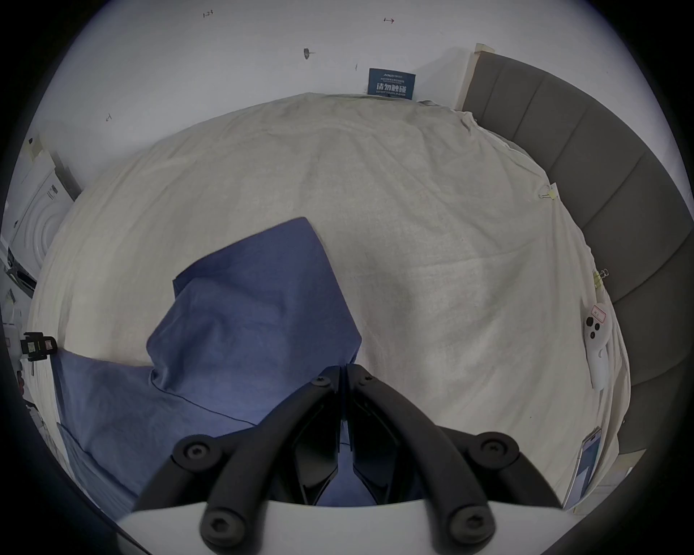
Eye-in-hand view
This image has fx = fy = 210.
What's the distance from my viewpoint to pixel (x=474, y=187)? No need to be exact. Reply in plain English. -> About 248 mm from the camera.
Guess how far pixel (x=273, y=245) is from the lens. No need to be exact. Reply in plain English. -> I'd say 192 mm.
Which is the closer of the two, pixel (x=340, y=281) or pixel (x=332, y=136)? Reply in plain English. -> Should be pixel (x=340, y=281).
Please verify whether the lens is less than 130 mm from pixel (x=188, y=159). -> No
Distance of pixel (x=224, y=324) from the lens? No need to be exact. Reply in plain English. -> About 159 mm.
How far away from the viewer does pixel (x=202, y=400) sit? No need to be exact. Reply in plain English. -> Close to 132 mm.
